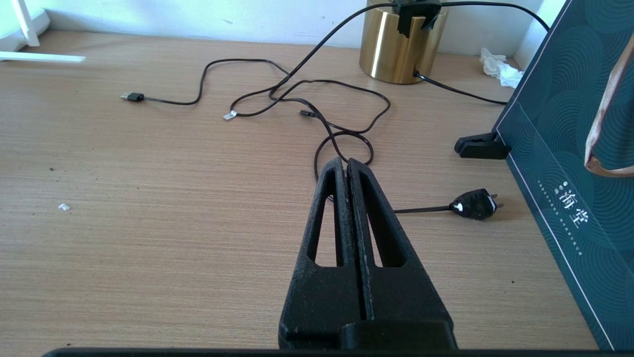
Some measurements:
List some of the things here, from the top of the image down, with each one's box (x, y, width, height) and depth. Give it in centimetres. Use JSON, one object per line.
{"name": "dark teal box", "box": [493, 0, 141, 350], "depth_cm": 28.0}
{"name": "white plastic stand", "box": [0, 0, 86, 63], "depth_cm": 47.2}
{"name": "gold metal cylinder", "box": [360, 7, 89, 77], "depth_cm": 47.7}
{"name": "crumpled white tissue", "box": [479, 48, 45, 40], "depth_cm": 52.5}
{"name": "black clip", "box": [454, 132, 57, 27], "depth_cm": 39.4}
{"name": "black power plug", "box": [394, 188, 109, 32], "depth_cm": 33.0}

